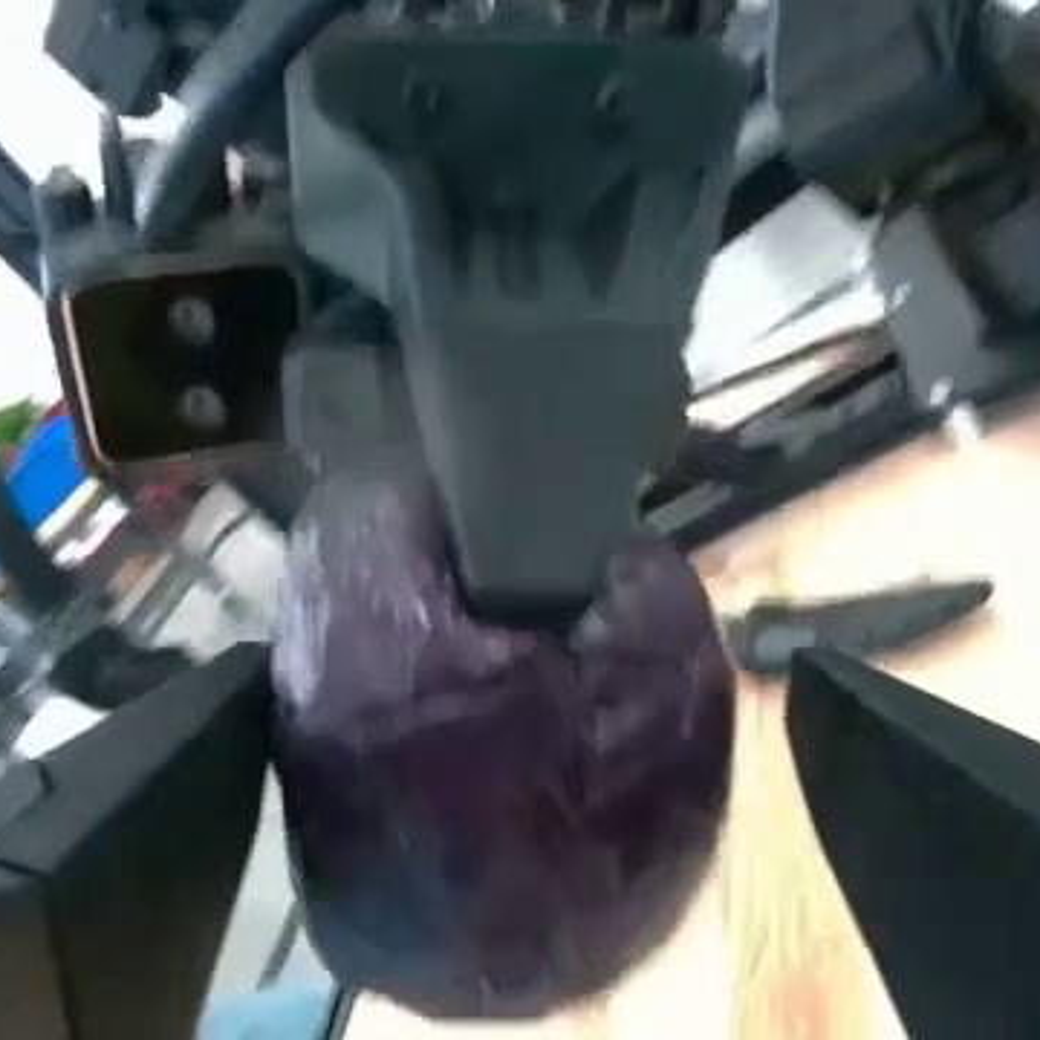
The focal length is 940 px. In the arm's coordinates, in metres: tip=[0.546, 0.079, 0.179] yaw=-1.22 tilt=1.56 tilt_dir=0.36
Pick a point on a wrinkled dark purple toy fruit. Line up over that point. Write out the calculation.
Wrinkled dark purple toy fruit: pixel (507, 761)
Spot straight below the gripper: below the image
Error right in the image: about 0.000 m
Error up in the image: about -0.021 m, ignoring height (the point only appears above the landing spot because of the viewpoint)
Image right, in the arm's axes = (cos(yaw), sin(yaw)) = (cos(-1.22), sin(-1.22)) = (0.344, -0.939)
Image up, in the arm's axes = (-sin(yaw), cos(yaw)) = (0.939, 0.344)
Move = error right * image right + error up * image up = 0.000 * (0.344, -0.939) + (-0.021) * (0.939, 0.344) = (-0.020, -0.007) m
Goal = tip + move = (0.546, 0.079) + (-0.020, -0.007) = (0.526, 0.072) m
Length of the move = sqrt((-0.020)^2 + (-0.007)^2) = 0.021 m
Already lined up (within 0.02 m)? 0.021 >= 0.02, so no
